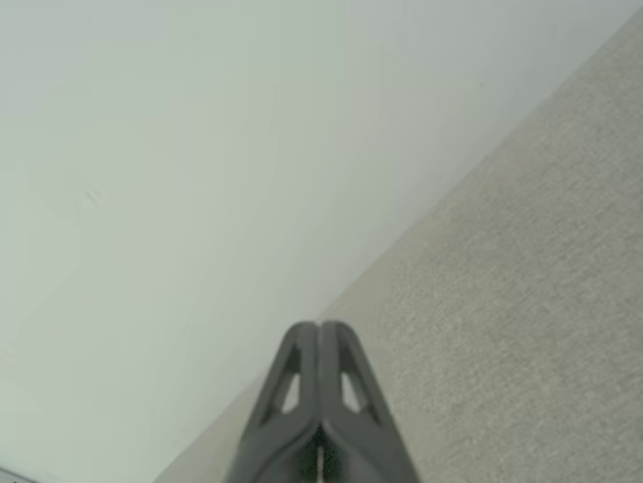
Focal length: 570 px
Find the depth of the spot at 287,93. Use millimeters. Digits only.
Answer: 629
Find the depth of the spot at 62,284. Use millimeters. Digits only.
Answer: 780
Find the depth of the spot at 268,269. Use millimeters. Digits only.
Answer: 739
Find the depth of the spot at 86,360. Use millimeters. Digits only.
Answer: 847
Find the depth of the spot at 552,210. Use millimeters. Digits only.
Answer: 316
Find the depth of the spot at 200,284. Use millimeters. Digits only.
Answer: 760
